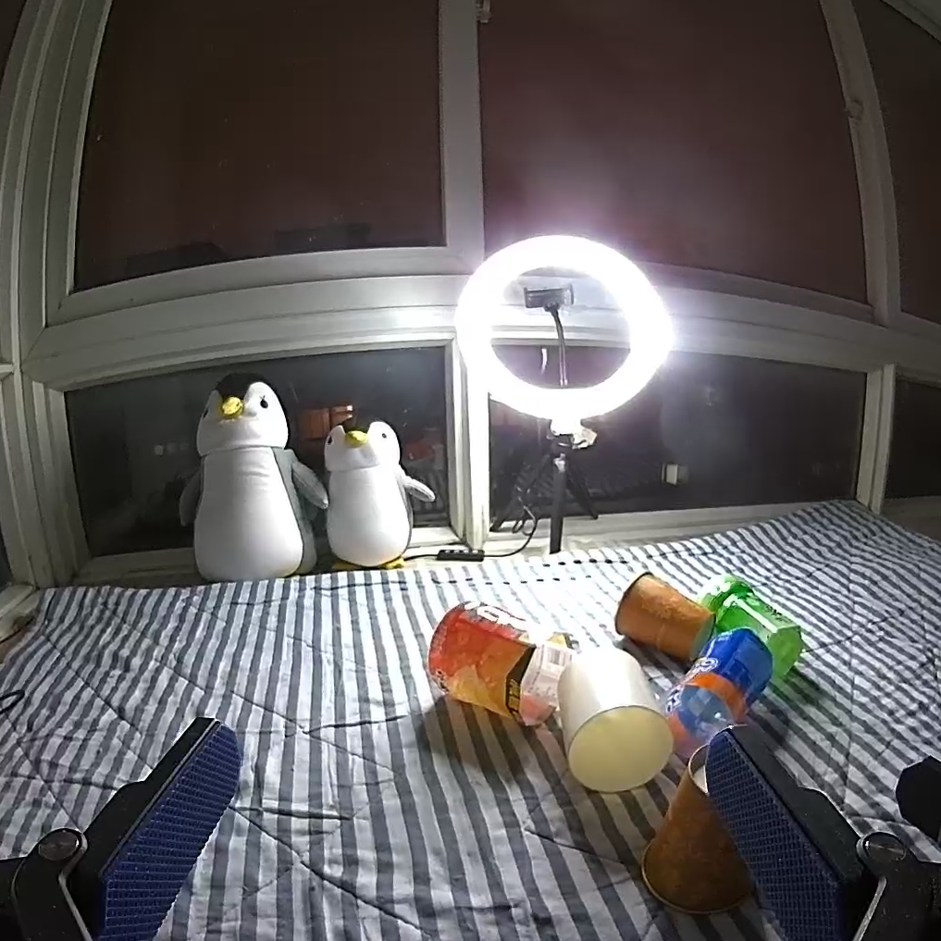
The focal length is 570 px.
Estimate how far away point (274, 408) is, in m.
0.730
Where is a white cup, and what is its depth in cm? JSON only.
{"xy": [617, 736], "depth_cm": 35.9}
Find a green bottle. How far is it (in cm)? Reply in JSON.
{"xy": [736, 607], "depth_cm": 52.4}
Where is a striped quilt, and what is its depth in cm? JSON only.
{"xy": [406, 878], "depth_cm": 30.3}
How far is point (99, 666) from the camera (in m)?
0.525
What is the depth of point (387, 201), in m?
0.725
